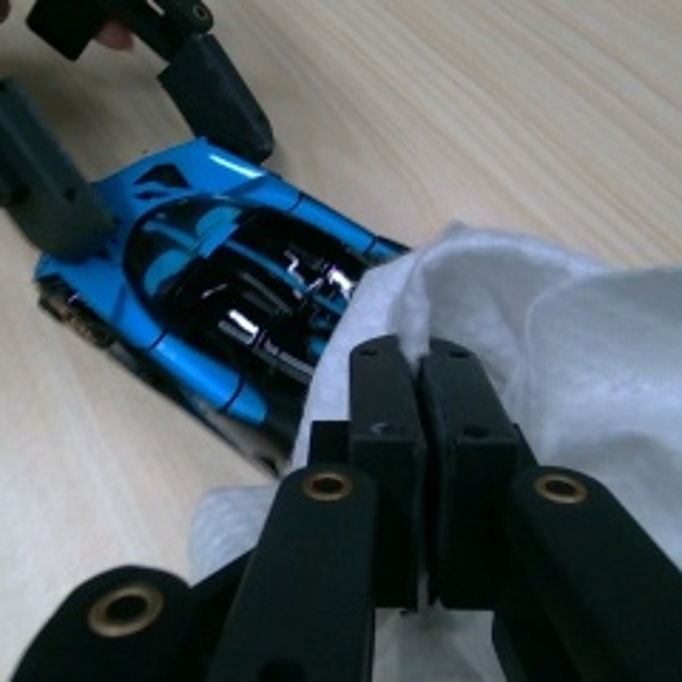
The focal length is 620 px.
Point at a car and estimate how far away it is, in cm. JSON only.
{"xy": [211, 291], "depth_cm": 14.9}
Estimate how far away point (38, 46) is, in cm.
24.8
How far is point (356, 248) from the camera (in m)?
0.159
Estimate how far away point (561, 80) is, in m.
0.229
